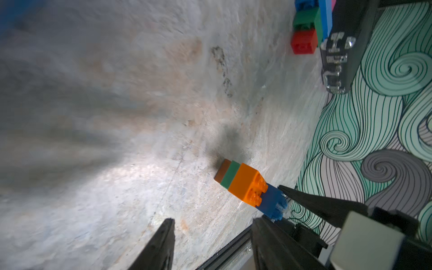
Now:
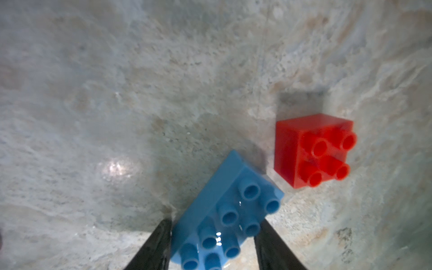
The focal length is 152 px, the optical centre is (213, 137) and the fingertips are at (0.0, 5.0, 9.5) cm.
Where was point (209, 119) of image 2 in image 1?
out of view
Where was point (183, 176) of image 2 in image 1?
out of view
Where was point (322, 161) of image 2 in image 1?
out of view
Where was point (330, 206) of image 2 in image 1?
[194, 4]
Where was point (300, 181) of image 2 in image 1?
out of view
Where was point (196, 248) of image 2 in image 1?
out of view
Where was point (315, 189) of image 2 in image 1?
out of view
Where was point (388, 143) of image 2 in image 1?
out of view
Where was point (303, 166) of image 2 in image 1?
out of view
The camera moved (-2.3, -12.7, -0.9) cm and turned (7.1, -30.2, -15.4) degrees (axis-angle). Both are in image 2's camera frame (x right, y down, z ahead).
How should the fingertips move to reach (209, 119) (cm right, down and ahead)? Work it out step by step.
In image 1: out of view, so can't triangulate
Depth by eye ~ 8.1 cm
Right of the camera = (x - centre x) * depth / focal length = (209 - 213) * 8.1 / 152 = -0.2 cm
Down from the camera = (y - centre y) * depth / focal length = (119 - 137) * 8.1 / 152 = -1.0 cm
Offset = (right, down, depth) - fingertips = (-0.2, -1.0, 8.1) - (0.0, 5.0, 9.5) = (-0.2, -6.0, -1.4) cm
Between the fingers? no
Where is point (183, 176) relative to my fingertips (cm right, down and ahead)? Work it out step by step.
In image 1: out of view, so can't triangulate
Depth by eye ~ 8.8 cm
Right of the camera ~ -1.7 cm
Down from the camera ~ 2.1 cm
Offset = (right, down, depth) - fingertips = (-1.7, 2.1, 8.8) - (0.0, 5.0, 9.5) = (-1.7, -2.9, -0.7) cm
Between the fingers? no
